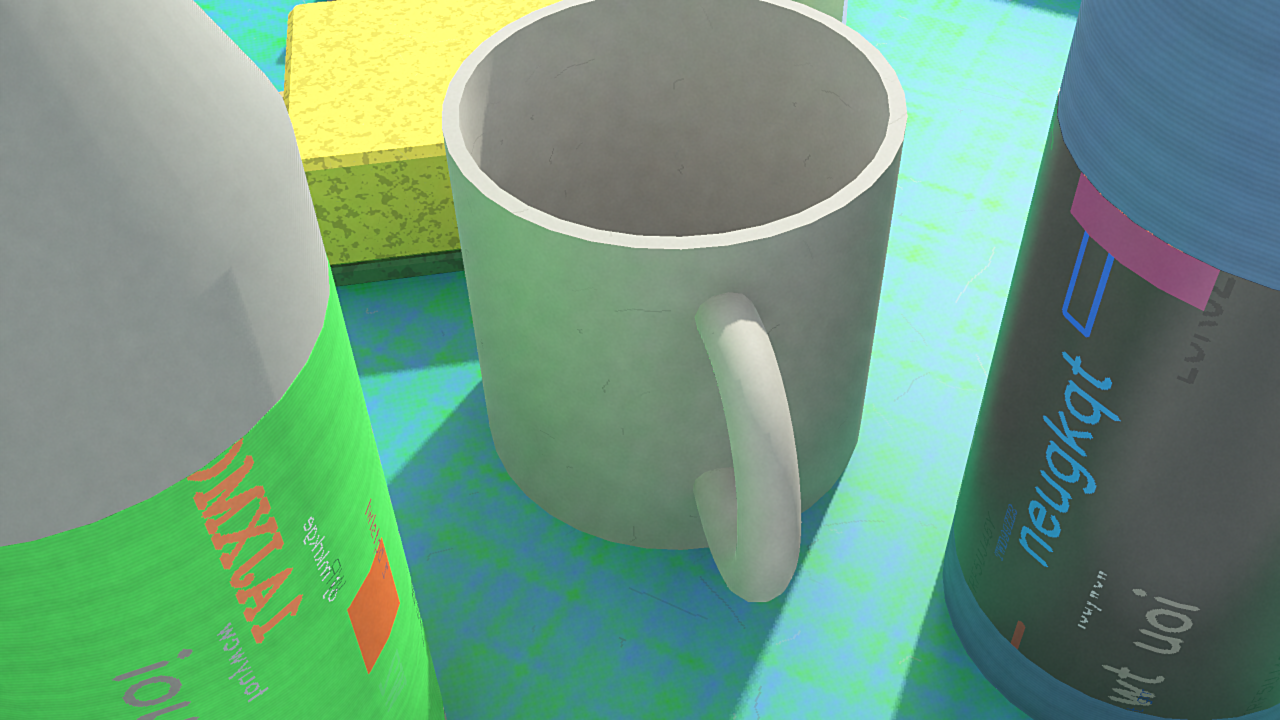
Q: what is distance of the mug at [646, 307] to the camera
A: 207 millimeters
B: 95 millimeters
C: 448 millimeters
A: A
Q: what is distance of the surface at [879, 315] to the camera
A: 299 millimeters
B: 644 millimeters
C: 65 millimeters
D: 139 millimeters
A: A
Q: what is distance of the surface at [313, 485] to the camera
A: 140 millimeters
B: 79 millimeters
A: A
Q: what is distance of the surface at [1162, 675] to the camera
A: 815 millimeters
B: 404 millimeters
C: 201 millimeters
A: C
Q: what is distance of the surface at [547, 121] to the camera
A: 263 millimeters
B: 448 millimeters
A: A
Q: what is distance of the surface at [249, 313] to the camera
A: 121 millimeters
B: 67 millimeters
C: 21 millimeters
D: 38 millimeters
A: A
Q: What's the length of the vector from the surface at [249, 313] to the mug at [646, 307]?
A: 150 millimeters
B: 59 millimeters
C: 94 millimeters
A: C
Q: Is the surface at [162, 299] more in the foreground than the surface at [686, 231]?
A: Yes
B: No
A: A
